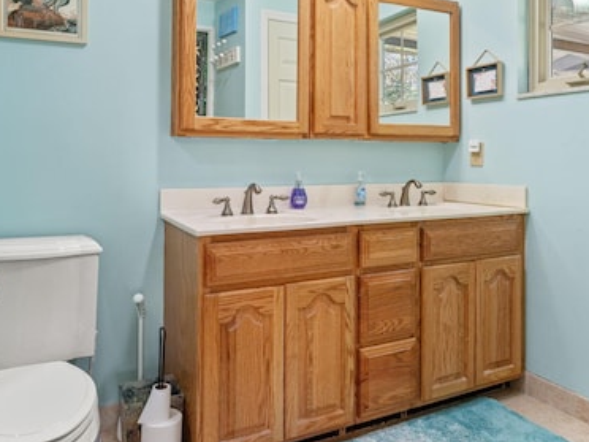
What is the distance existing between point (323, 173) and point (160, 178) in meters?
0.84

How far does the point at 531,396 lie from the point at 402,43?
1.92 m

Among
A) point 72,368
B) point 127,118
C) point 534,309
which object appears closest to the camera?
point 72,368

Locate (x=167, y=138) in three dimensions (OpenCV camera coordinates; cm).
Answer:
(-57, -38, 218)

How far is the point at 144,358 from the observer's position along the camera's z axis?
7.24 ft

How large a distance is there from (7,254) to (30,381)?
427mm

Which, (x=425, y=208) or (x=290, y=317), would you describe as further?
(x=425, y=208)

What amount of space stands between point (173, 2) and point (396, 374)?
6.22 ft

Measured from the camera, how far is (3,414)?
143cm

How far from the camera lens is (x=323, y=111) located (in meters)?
2.37

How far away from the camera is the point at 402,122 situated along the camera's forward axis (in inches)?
104

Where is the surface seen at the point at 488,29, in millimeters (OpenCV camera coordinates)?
(1049, -1038, 2557)

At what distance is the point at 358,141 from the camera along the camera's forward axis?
261 centimetres

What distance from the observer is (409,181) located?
8.97 ft

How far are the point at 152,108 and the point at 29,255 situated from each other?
0.81m

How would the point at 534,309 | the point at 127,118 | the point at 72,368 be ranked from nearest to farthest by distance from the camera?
the point at 72,368, the point at 127,118, the point at 534,309

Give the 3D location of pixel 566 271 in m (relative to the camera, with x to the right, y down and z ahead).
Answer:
(1.27, 0.23, 2.31)

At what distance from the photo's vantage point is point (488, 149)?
2633mm

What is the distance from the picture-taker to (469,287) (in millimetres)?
2307

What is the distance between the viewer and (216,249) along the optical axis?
174cm

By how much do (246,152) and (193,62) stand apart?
1.61ft

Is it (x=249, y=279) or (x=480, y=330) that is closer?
(x=249, y=279)

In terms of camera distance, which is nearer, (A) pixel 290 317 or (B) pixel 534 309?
(A) pixel 290 317
